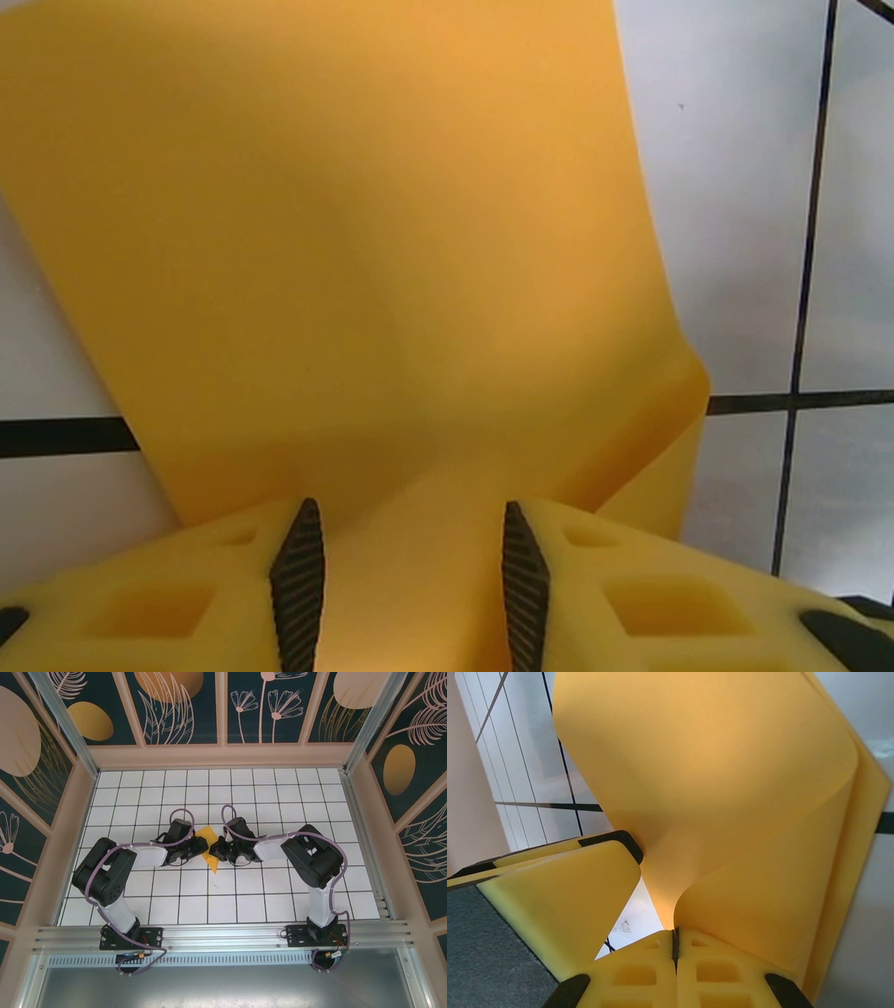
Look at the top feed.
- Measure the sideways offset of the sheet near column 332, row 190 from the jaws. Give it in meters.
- 0.010 m to the left
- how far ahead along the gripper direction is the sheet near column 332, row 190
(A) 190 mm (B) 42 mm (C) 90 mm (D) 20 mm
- (D)
